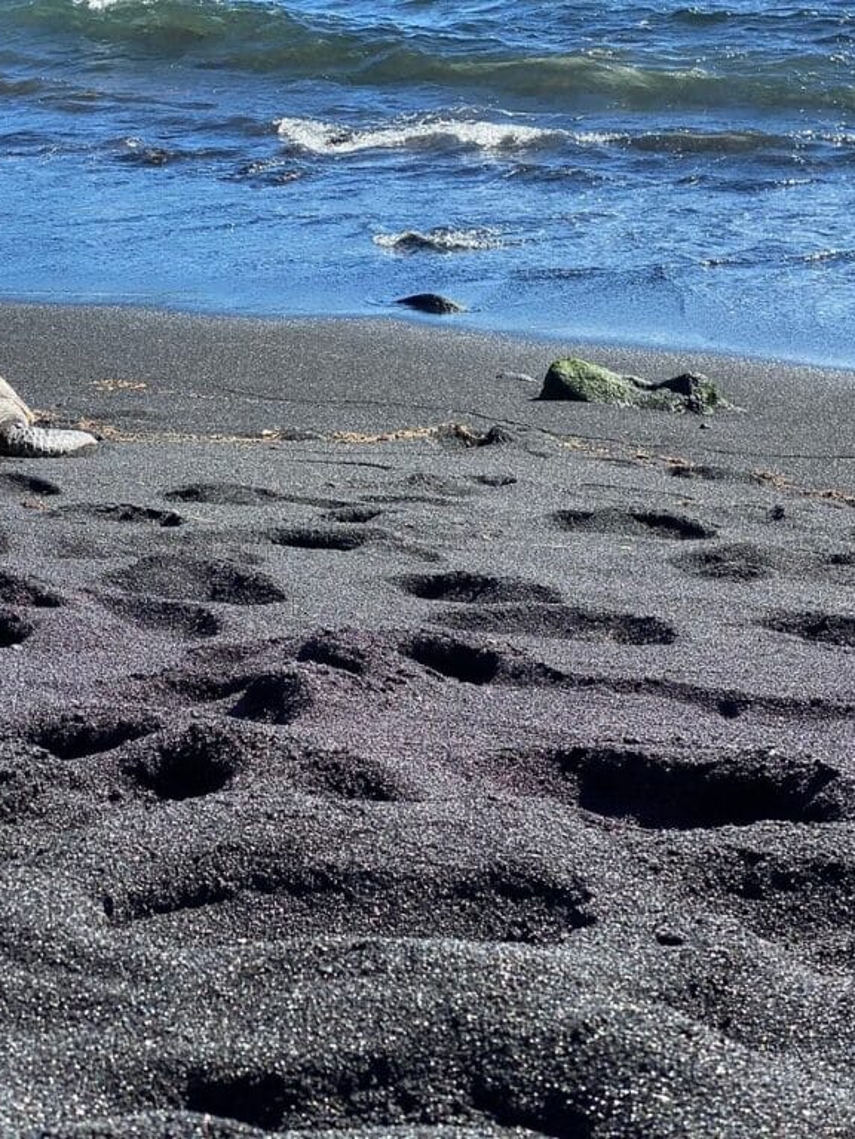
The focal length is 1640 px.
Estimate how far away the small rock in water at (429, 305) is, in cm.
802.3
